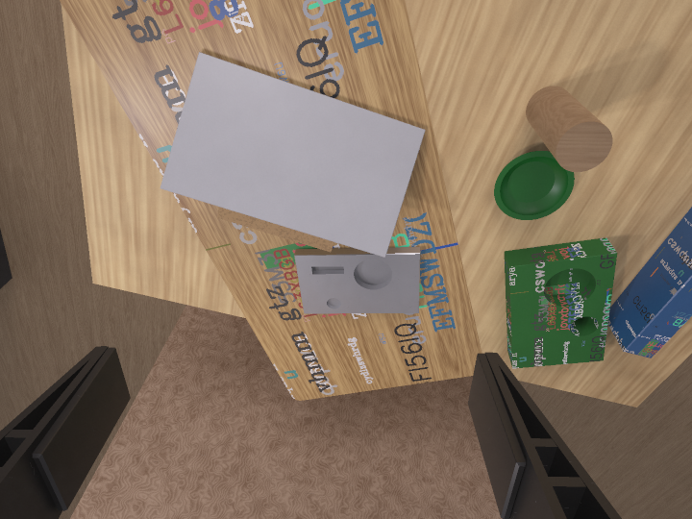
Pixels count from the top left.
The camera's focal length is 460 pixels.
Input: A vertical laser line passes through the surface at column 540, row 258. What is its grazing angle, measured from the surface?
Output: roughly 1°
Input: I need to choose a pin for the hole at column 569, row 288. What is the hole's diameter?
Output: roughly 4 centimetres
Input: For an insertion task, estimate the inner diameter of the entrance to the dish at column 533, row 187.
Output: roughly 5 centimetres
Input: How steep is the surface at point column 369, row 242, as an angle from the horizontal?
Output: roughly 32°
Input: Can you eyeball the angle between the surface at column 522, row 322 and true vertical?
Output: roughly 90°
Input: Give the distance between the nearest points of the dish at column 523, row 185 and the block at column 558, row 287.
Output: roughly 3 centimetres
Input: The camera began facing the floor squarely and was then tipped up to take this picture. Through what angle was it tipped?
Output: roughly 36°
